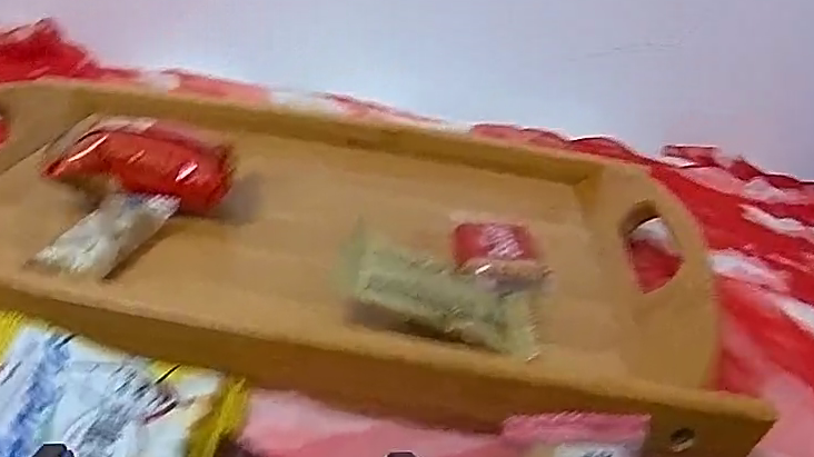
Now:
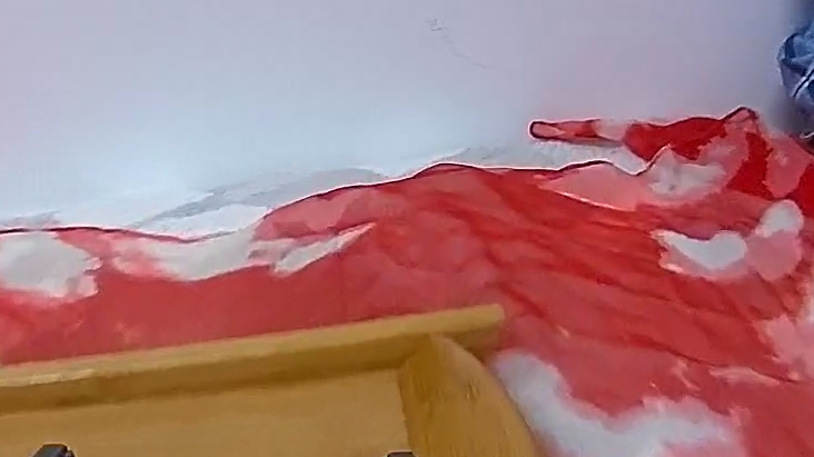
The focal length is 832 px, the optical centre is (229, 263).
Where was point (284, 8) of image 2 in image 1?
[520, 0]
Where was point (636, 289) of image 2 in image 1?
[725, 216]
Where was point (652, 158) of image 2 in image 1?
[748, 177]
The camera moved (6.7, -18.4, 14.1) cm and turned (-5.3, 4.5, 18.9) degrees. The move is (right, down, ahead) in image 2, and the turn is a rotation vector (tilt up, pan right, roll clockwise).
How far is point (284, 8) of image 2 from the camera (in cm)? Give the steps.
In image 1: (520, 0)
Lens distortion: too large to triangulate
Depth by eye ≈ 49.7 cm
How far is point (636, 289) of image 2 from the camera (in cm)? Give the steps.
In image 1: (725, 216)
Lens distortion: too large to triangulate
Depth by eye ≈ 34.5 cm
